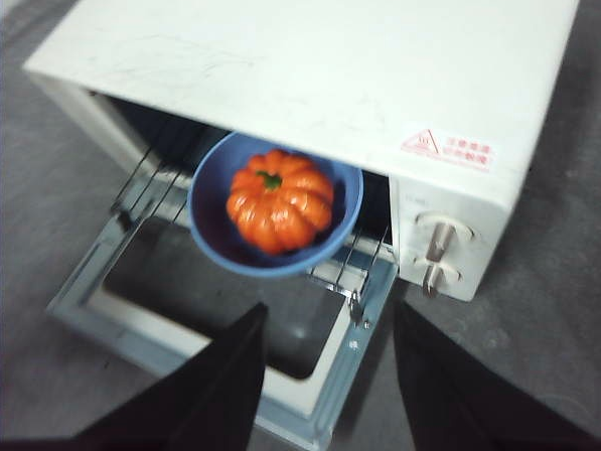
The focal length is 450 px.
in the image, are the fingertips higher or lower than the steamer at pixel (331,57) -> lower
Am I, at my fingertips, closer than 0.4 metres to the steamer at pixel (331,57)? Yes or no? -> yes
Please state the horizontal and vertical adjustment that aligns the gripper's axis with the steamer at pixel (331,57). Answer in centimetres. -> 0.2 centimetres right; 5.7 centimetres up
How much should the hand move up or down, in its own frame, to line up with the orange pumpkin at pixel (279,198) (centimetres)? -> 3.9 centimetres down
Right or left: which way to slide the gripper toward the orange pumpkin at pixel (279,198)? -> left
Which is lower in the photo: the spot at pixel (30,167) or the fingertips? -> the fingertips
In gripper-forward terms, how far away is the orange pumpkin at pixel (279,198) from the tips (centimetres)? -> approximately 20.1 centimetres
